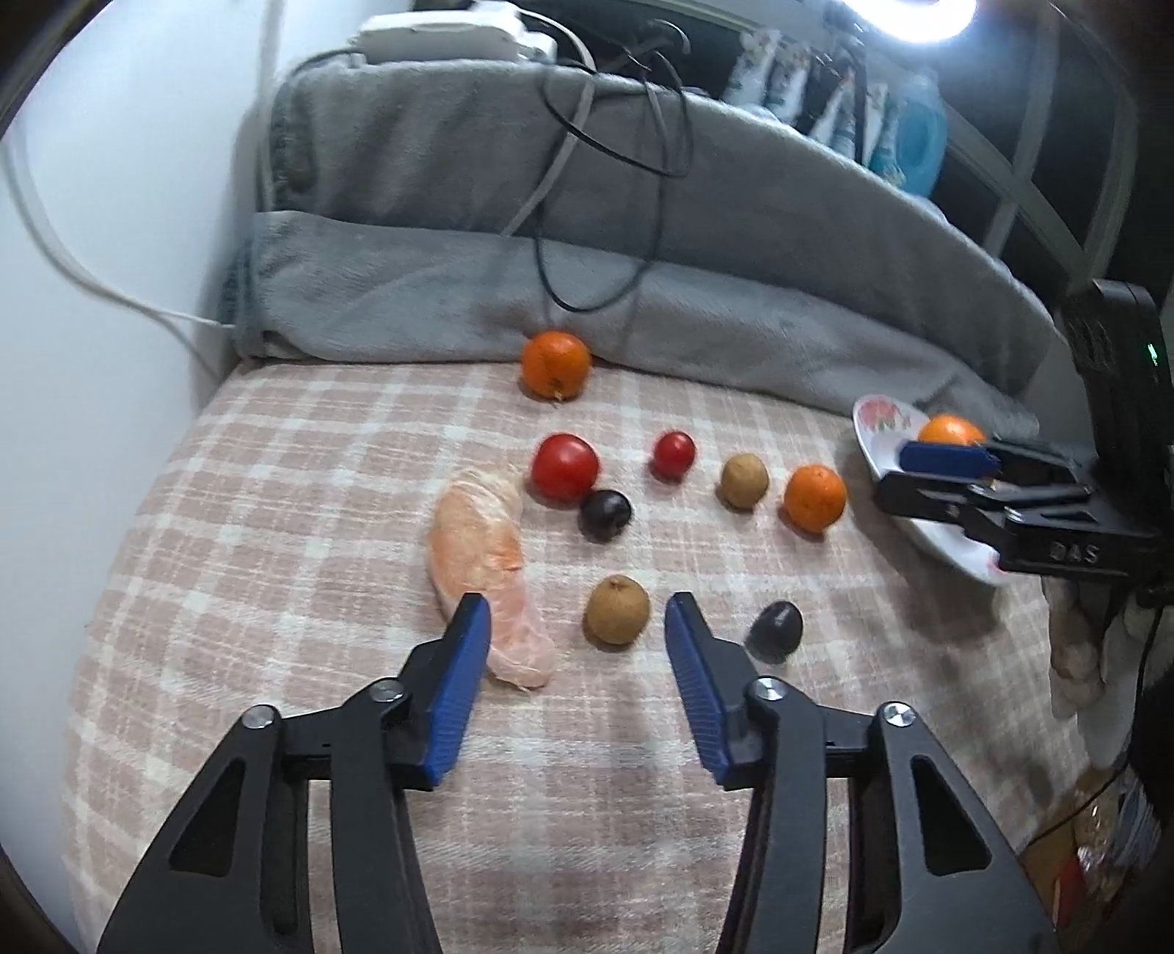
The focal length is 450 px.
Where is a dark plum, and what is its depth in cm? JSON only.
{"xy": [604, 514], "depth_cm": 19.9}
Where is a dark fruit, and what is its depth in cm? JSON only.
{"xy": [775, 632], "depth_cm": 16.7}
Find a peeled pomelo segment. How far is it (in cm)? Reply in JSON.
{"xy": [489, 566], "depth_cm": 16.4}
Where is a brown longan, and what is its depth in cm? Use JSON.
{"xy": [617, 610], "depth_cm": 16.2}
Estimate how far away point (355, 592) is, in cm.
16.4
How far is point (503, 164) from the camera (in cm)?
24.3
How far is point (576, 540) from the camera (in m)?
0.204
